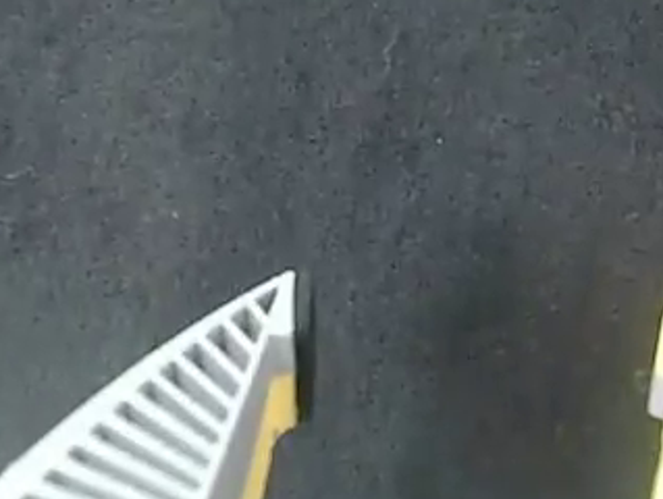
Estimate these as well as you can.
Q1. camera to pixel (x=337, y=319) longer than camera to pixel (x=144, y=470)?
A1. yes

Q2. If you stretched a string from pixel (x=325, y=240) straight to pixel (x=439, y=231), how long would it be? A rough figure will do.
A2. 2 cm

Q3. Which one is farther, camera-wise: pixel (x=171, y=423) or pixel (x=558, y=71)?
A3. pixel (x=558, y=71)

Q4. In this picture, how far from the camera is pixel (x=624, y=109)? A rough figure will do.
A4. 16 cm

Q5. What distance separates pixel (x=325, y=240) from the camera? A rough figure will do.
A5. 16 cm

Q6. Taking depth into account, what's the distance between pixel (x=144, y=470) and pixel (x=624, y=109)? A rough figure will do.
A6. 10 cm

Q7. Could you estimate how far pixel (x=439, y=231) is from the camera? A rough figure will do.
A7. 16 cm

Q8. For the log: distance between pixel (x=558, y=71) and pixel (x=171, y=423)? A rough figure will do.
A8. 10 cm

